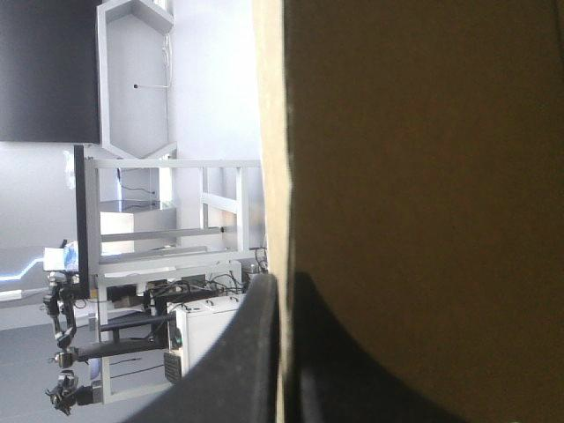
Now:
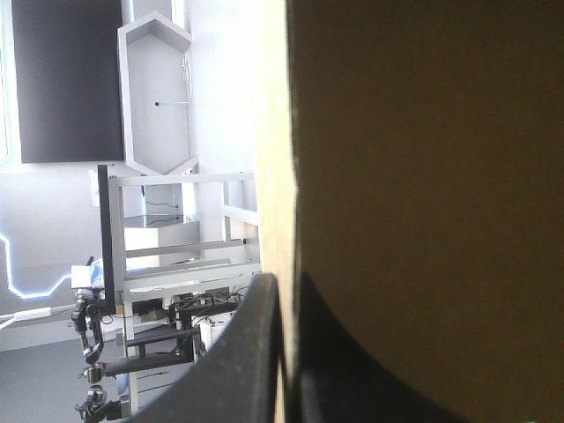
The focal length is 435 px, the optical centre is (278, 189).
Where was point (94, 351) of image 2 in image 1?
[66, 335]
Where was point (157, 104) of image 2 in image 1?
[135, 86]
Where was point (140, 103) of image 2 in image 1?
[118, 85]
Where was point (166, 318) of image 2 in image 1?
[140, 305]
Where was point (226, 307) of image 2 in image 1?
[202, 295]
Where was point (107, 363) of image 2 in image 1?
[79, 348]
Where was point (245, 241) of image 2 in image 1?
[223, 229]
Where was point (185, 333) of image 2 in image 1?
[160, 319]
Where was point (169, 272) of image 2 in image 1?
[145, 258]
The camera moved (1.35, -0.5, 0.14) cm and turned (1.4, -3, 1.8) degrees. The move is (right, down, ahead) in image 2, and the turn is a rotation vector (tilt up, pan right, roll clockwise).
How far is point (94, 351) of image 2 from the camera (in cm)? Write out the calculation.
Same point in image 1: (66, 335)
Lens distortion: small
Without the rotation = (66, 335) rotated by (-1.4, 3, -1.8) degrees = (97, 350)
Parallax in x = 97 - 94 = 3 px, too small to triangulate
Estimated depth ≈ 253.0 cm
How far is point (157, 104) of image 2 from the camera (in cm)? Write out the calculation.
Same point in image 1: (135, 86)
Lens distortion: small
Without the rotation = (135, 86) rotated by (-1.4, 3, -1.8) degrees = (158, 103)
Parallax in x = 158 - 157 = 1 px, too small to triangulate
Estimated depth ≈ 431.4 cm
